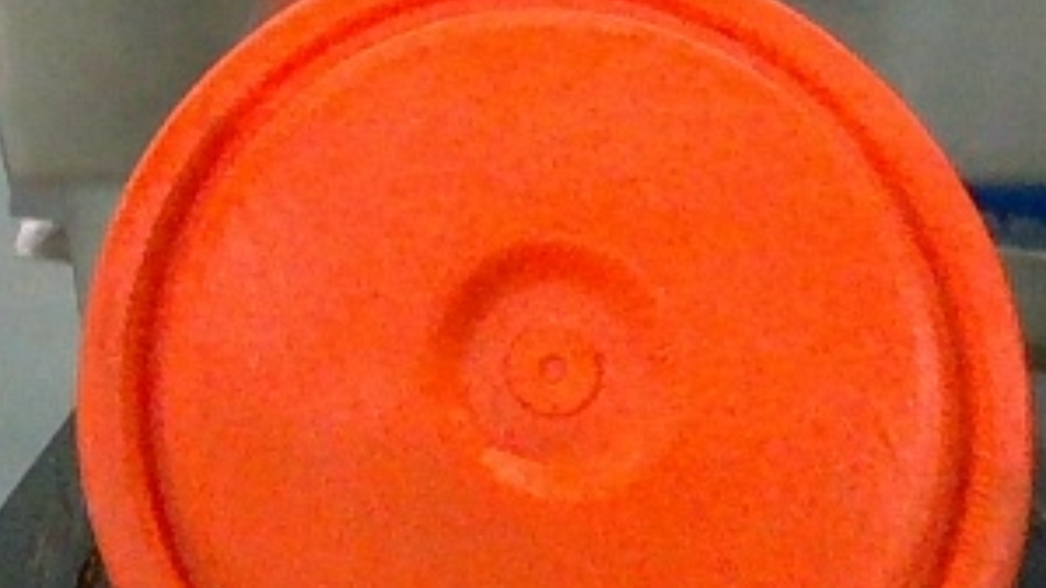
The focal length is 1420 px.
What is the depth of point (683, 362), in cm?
6.7
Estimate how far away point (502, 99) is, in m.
0.069
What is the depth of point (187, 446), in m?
0.068
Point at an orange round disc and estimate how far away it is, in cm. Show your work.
Position in the image: (557, 435)
Edge pixels: (82, 416), (1026, 416)
Apparent size = 1026 − 82 = 944 px
Actual size ≈ 4.5 cm
Depth = focal length × actual size ÷ apparent size = 1420 × 4.5 ÷ 944 = 6.8 cm
